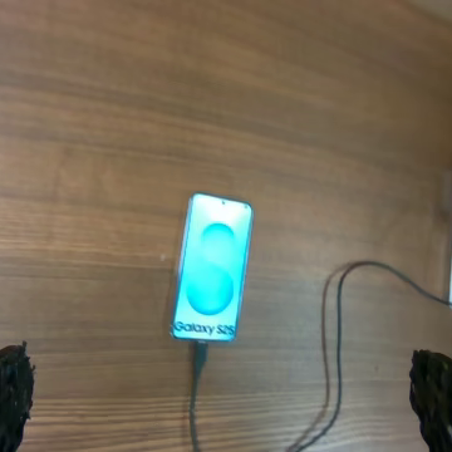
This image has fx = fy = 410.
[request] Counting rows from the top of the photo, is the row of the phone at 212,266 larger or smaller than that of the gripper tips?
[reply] The row number is smaller for the phone at 212,266.
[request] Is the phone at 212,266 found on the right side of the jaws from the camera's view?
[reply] No.
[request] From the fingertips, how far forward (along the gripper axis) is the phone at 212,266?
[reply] 11.2 in from the fingertips.
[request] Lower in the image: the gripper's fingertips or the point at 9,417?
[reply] In the image, the point at 9,417 appears lower than the gripper's fingertips.
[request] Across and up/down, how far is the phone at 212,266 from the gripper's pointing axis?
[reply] You'd move 0.7 in to the left and 5.8 in down.
